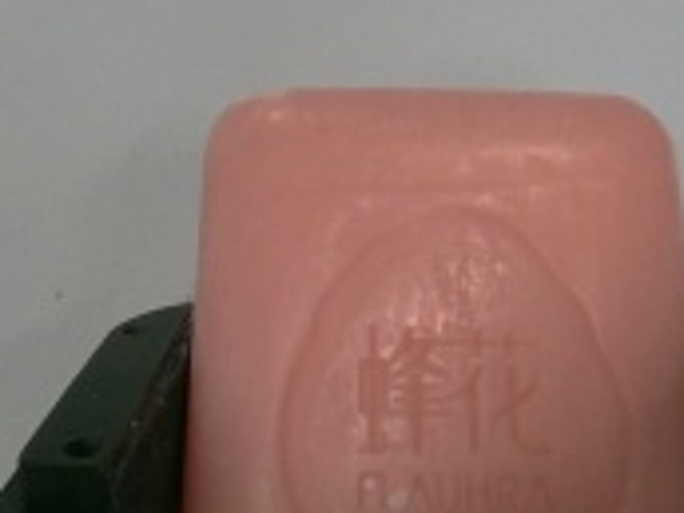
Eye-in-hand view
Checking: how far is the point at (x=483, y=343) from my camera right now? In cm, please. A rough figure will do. The point at (x=483, y=343) sits about 8 cm away.
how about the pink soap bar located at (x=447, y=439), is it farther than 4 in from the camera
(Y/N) N
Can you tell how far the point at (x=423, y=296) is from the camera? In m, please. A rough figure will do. The depth is 0.08 m.
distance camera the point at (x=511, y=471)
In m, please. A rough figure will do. Estimated at 0.07 m.
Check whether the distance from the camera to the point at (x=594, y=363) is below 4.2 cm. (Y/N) N
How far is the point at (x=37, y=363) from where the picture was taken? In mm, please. Maybe 117 mm.
